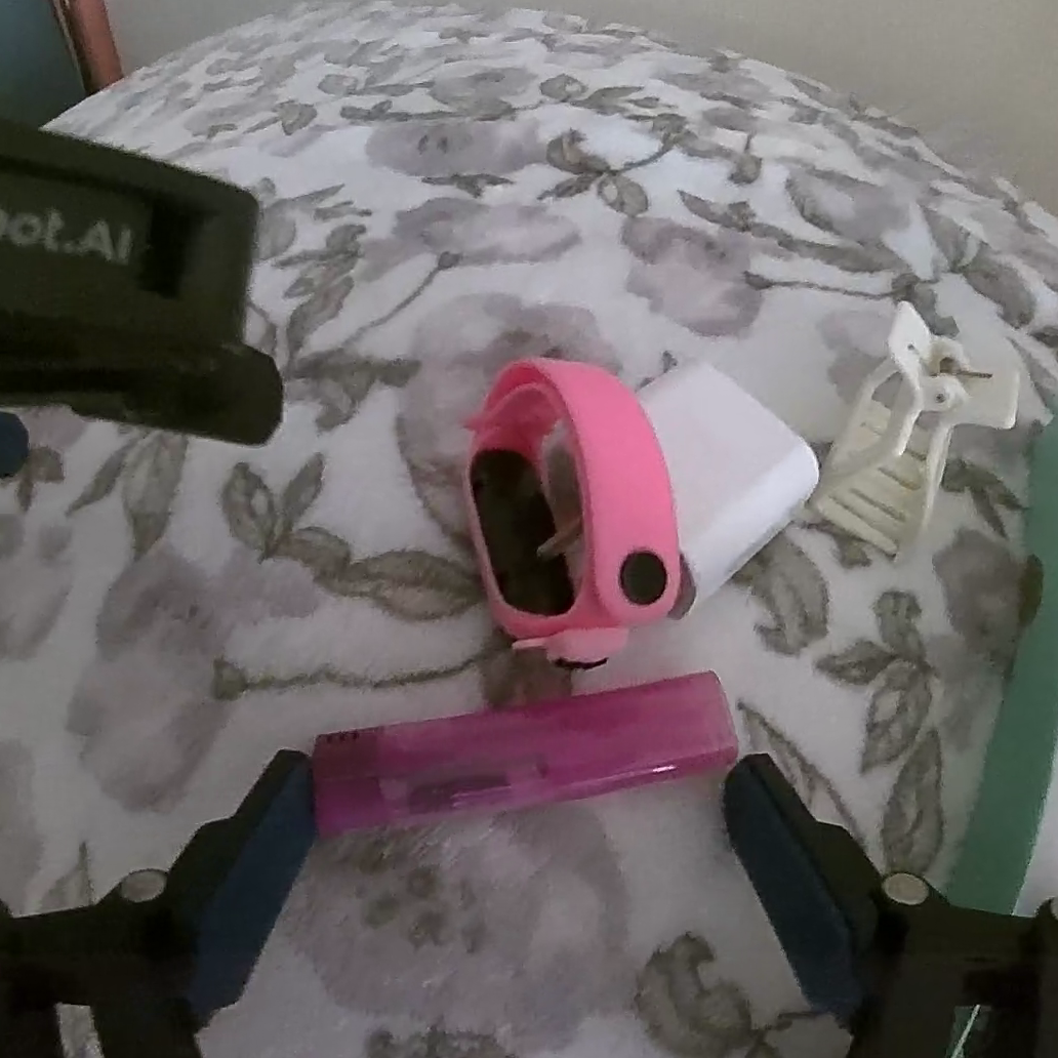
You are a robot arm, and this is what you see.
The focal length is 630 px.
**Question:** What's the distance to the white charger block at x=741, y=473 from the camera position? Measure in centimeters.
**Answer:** 11.8

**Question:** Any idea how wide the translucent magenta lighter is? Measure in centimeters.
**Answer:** 1.9

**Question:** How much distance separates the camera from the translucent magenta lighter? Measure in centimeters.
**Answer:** 11.4

